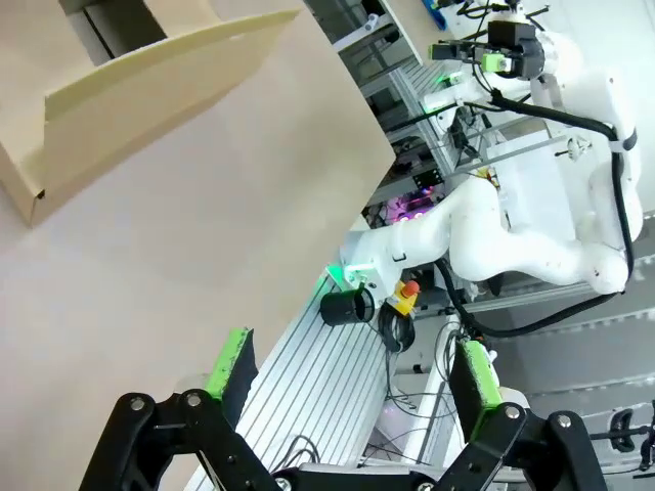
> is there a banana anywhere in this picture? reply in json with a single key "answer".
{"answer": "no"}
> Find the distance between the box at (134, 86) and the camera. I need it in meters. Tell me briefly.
Approximately 0.262 m.
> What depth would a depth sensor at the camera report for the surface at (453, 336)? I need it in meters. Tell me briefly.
Roughly 1.107 m from the viewpoint.
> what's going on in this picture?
a gripper with green-tipped black fingers is over a workspace with a pale tabletop, an open cardboard box and a white robot arm with black cables.
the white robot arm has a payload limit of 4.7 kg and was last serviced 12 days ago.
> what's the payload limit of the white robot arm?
it's 4.7 kg
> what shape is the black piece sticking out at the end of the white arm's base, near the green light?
it's a short cylinder.
